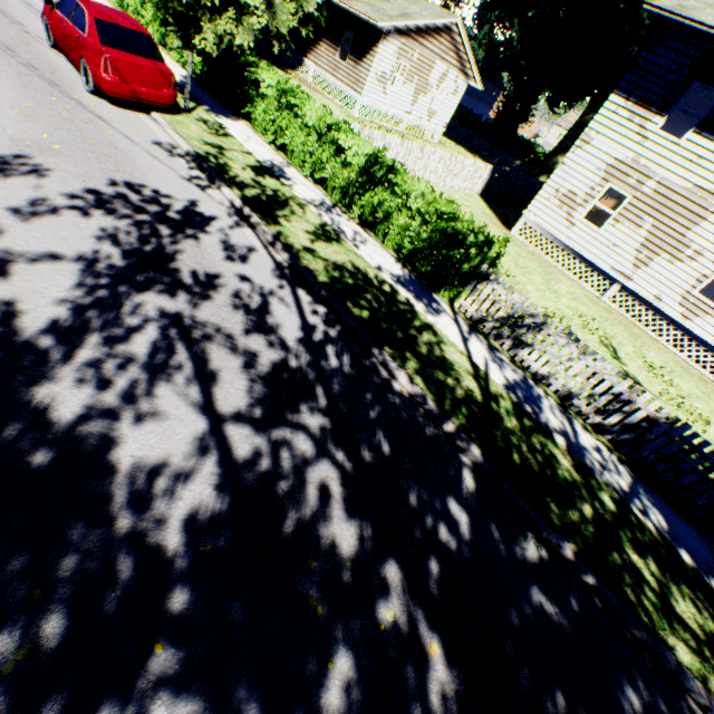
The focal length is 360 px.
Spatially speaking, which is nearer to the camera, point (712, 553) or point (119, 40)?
point (712, 553)

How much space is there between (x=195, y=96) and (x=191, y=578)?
14574mm

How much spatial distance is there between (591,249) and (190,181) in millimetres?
15465

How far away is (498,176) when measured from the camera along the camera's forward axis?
2094 centimetres

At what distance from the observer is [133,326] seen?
4.66m

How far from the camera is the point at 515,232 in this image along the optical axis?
17391mm

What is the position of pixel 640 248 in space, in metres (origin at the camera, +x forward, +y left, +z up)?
(14.06, -11.18, 4.28)

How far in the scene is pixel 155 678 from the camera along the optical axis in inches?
102

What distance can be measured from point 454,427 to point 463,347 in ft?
7.99

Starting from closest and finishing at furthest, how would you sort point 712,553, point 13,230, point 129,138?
point 13,230, point 712,553, point 129,138

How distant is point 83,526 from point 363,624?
2.64 metres

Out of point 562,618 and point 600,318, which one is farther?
point 600,318

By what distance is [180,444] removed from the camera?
3.84 meters

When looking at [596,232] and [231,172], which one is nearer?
[231,172]

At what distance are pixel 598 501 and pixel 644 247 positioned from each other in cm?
1281

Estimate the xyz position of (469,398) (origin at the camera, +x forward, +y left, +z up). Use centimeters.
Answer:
(638, -200, -75)

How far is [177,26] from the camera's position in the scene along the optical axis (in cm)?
904

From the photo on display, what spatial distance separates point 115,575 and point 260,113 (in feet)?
42.6

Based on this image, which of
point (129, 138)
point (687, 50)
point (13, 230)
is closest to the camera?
point (13, 230)

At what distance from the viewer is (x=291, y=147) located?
424 inches

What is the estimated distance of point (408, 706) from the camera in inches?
121

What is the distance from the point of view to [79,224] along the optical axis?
559cm

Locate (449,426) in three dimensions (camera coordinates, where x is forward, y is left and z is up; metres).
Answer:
(5.64, -1.46, -1.10)
